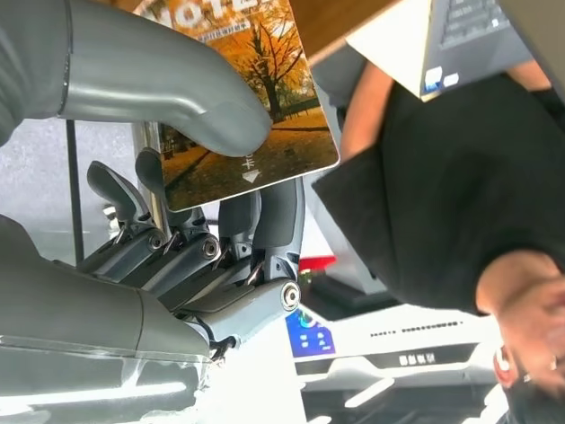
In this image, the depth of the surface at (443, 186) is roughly 673 millimeters.
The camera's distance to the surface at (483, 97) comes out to 673 millimeters.
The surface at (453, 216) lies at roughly 666 millimeters from the camera.
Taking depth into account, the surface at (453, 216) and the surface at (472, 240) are 49 millimeters apart.
